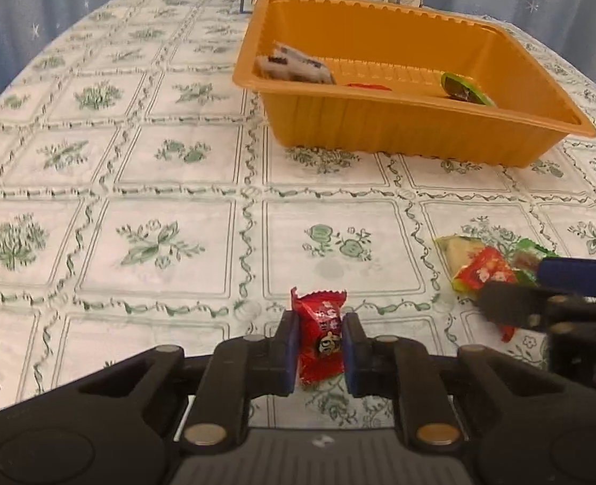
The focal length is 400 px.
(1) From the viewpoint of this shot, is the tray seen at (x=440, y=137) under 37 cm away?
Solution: yep
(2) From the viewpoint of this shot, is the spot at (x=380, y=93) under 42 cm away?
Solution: yep
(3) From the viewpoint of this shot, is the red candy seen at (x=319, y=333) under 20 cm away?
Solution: yep
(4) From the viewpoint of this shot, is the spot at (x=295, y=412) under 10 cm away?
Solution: nope
